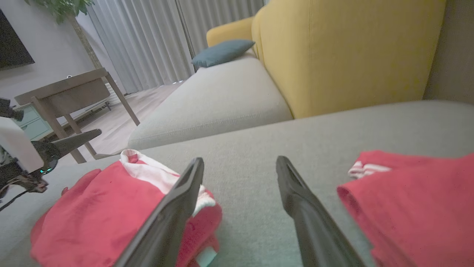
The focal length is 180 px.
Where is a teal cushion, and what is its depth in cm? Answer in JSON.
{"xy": [221, 53], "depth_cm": 148.8}
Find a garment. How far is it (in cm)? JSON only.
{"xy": [84, 231], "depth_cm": 15.6}
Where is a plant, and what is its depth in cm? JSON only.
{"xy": [63, 11], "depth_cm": 240.4}
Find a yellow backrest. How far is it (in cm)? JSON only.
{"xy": [344, 51], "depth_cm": 37.6}
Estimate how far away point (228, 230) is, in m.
0.174
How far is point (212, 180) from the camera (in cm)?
24.0
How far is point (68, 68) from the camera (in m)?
2.561
